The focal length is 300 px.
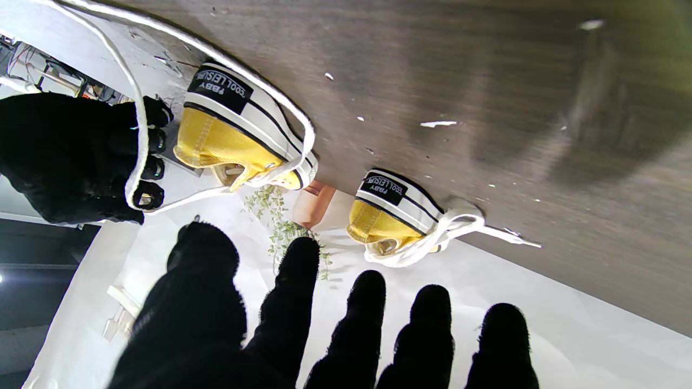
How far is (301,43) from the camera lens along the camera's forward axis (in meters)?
0.120

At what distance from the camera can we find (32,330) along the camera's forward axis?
2904mm

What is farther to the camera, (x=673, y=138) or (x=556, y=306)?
(x=556, y=306)

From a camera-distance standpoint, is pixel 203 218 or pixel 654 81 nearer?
pixel 654 81

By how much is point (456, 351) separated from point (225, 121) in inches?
20.06

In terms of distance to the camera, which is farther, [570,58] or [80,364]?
[80,364]

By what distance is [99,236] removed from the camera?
0.917 meters

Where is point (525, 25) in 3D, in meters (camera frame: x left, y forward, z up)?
(-0.042, 0.064, 0.041)

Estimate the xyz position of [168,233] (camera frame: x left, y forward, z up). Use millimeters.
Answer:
(474, 837, -67)

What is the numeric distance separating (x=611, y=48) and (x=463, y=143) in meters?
0.080

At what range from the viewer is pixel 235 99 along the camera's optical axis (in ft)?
0.594

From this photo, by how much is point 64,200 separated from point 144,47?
0.136 metres

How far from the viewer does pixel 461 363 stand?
0.492 m

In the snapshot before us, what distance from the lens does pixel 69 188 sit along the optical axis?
226 millimetres

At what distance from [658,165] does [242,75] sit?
193mm

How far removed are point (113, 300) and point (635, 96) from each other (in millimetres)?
1111

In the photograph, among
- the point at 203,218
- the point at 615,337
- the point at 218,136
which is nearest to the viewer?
the point at 218,136

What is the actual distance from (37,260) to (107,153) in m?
4.450

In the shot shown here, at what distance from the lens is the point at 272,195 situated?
706mm

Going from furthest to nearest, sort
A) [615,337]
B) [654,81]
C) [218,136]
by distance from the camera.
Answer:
1. [615,337]
2. [218,136]
3. [654,81]

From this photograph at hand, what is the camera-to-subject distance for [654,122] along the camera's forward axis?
7.3 centimetres

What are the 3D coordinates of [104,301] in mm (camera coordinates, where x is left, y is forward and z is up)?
(685, 869, -272)

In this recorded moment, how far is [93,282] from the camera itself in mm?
894
